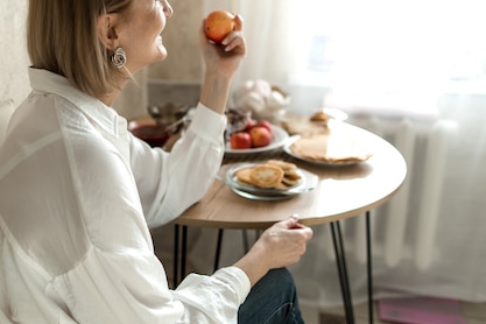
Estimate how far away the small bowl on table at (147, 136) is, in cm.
155.4
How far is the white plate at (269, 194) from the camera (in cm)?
119.9
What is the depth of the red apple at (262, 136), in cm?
147.9
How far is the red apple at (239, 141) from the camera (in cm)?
146.2
